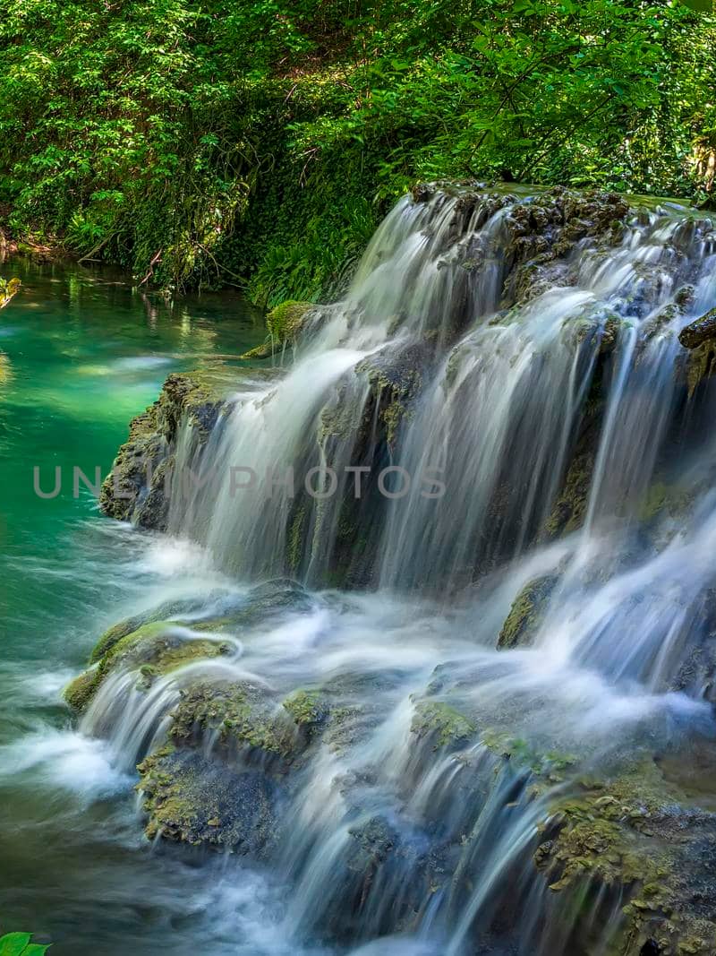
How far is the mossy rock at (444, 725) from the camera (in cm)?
424.6
